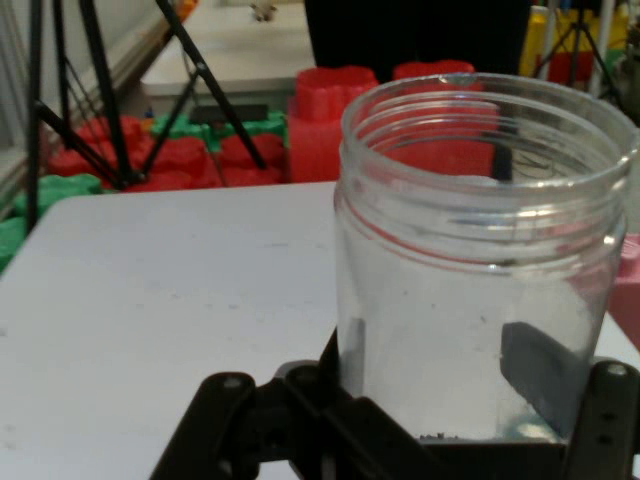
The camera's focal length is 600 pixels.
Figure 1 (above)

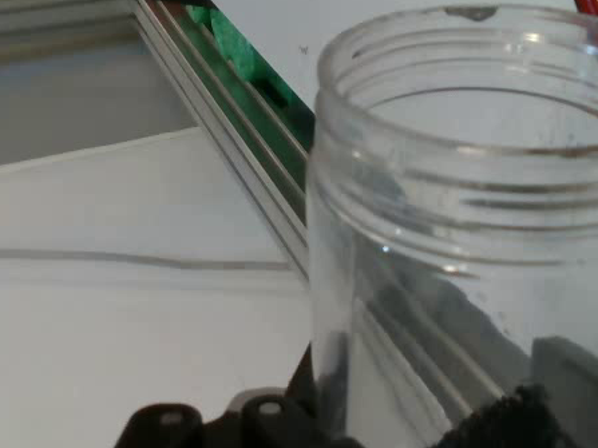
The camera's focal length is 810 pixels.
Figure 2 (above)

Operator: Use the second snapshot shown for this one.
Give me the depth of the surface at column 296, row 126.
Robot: 809 millimeters.
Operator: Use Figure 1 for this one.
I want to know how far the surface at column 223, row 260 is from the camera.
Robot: 662 millimeters.
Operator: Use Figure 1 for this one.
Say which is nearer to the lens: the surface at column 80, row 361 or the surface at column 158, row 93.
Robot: The surface at column 80, row 361.
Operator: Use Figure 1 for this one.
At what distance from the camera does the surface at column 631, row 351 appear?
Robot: 500 millimeters.
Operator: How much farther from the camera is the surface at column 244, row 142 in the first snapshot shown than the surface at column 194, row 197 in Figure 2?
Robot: 147 millimeters.
